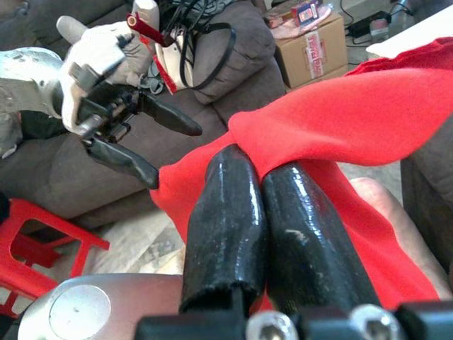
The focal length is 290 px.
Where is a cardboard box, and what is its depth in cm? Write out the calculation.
Position in the image: (307, 57)
Edges: (305, 33), (324, 74)
Size in the image = √((324 - 305)² + (74 - 33)²) = 45 px
Actual size ≈ 16.4 cm
Depth = focal length · actual size / size in the image = 290 · 16.4 / 45 = 105.7 cm
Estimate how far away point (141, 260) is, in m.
1.324
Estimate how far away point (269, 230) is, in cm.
6.0
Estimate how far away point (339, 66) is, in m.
1.034
